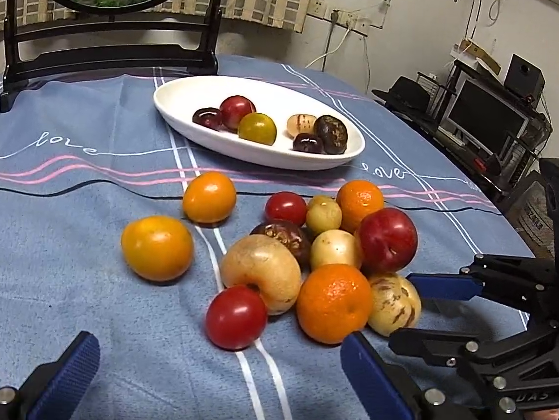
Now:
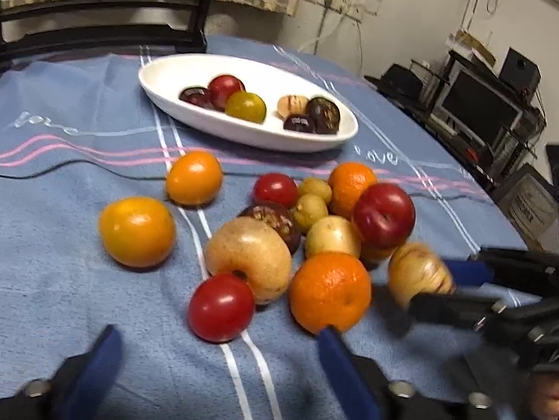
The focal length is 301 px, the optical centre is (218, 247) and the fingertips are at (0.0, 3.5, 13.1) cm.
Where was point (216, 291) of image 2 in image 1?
[231, 302]
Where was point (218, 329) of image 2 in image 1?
[233, 337]
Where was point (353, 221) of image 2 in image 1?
[357, 237]
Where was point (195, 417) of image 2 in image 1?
[211, 418]
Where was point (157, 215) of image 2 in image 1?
[176, 232]
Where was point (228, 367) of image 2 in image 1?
[242, 372]
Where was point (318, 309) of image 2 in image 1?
[323, 318]
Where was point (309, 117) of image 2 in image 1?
[317, 136]
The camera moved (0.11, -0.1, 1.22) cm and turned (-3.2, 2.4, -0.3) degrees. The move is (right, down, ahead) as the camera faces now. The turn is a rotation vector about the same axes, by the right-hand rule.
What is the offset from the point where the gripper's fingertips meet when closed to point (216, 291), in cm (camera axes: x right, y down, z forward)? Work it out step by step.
Same point in image 1: (231, 302)
Lens distortion: small
With the camera's turn undone = (231, 302) rotated by (3.2, -2.4, 0.3) degrees = (218, 285)
Shift in y = 285 - 291 = -6 px, too small to triangulate
Depth by eye ≈ 12.8 cm
Right of the camera = (x - centre x) · depth / focal length = (216 - 218) · 12.8 / 301 = -0.1 cm
Down from the camera = (y - centre y) · depth / focal length = (291 - 247) · 12.8 / 301 = 1.9 cm
From the fingertips = (right, down, depth) - fingertips = (-0.1, 1.9, 12.8) - (0.0, 3.5, 13.1) = (-0.1, -1.6, -0.3) cm
Between the fingers? maybe
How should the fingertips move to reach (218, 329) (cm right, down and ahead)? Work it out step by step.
Same point in image 1: (233, 337)
Lens distortion: small
With the camera's turn undone = (233, 337) rotated by (3.2, -2.4, 0.3) degrees = (220, 319)
Shift in y = 319 - 329 = -10 px
Pixels from centre = 319 - 247 = 72 px
Depth = (focal length · move down - pixels from centre · move ahead) / shift = (301 · (-0.1) - 72 · 1.22) / (-10) = (-30.1 - 87.84) / (-10) = -117.94 / (-10) = 11.8 cm
Right of the camera = (x - centre x) · depth / focal length = (218 - 218) · 11.8 / 301 = 0.0 cm
Down from the camera = (y - centre y) · depth / focal length = (329 - 247) · 11.8 / 301 = 3.2 cm
From the fingertips = (right, down, depth) - fingertips = (0.0, 3.2, 11.8) - (0.0, 3.5, 13.1) = (0.0, -0.3, -1.3) cm
Between the fingers? yes
